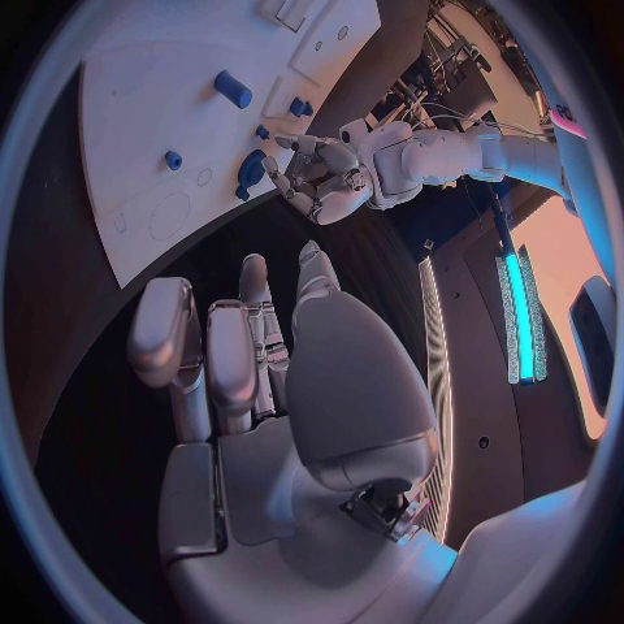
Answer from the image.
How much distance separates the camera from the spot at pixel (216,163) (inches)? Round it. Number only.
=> 7
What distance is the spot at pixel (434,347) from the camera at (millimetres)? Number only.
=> 2092
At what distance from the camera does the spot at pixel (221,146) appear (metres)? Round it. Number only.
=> 0.17
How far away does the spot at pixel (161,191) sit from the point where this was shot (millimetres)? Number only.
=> 140
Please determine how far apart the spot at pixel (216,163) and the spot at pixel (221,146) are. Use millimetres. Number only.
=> 21
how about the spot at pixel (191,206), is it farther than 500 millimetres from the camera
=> no
